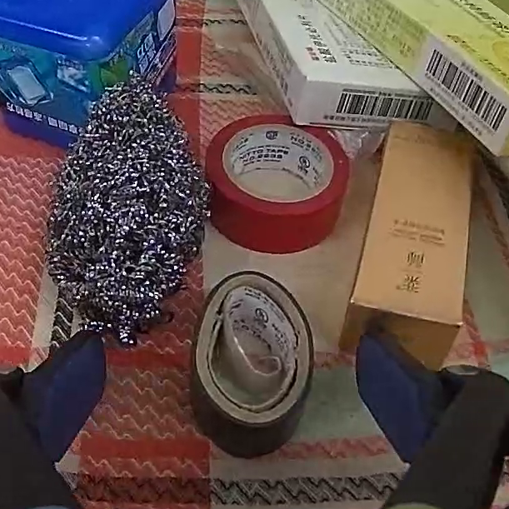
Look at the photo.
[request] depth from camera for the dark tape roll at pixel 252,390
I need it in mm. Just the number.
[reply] 142
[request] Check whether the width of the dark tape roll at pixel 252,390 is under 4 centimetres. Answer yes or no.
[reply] yes
